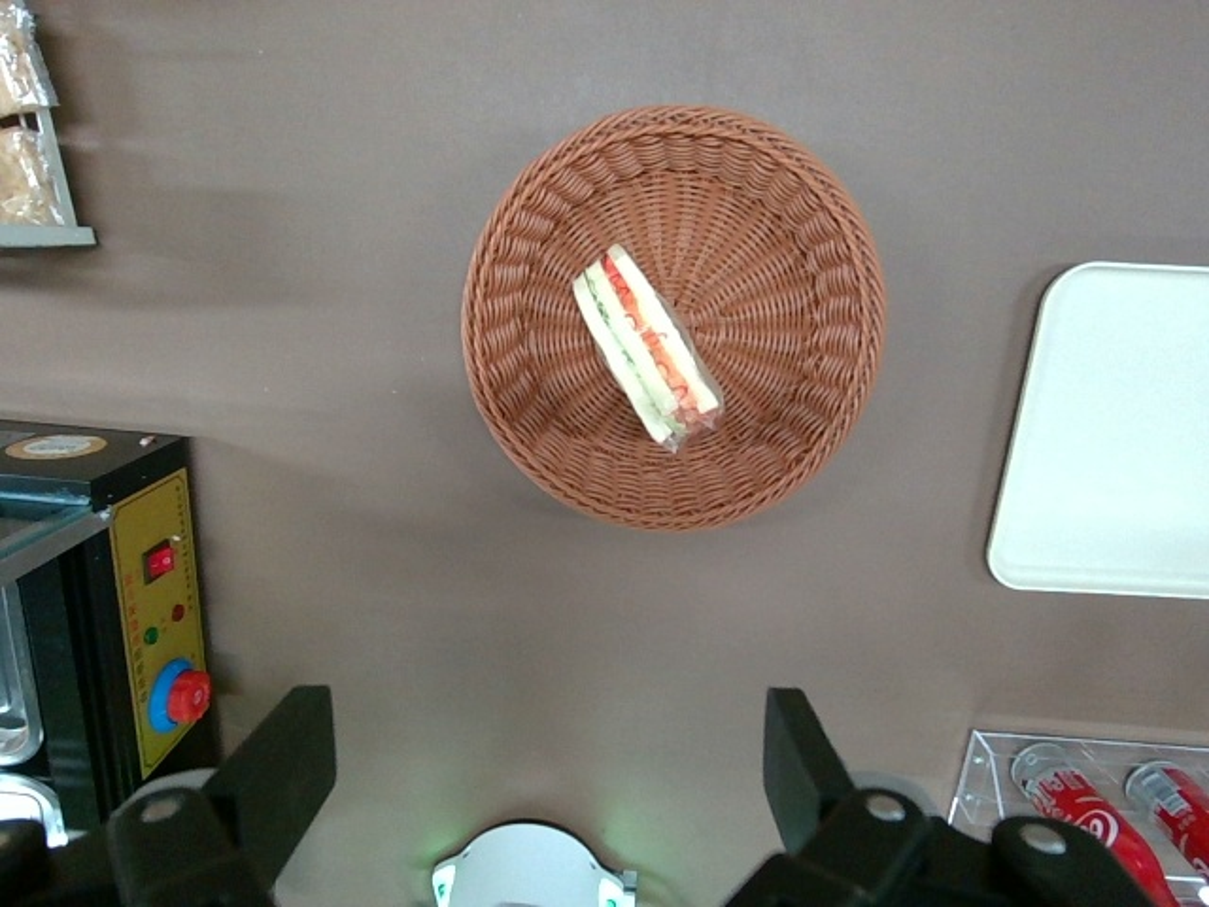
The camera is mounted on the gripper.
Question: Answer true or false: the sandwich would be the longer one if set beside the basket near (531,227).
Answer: False.

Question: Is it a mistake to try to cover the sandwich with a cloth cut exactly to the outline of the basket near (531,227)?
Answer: No.

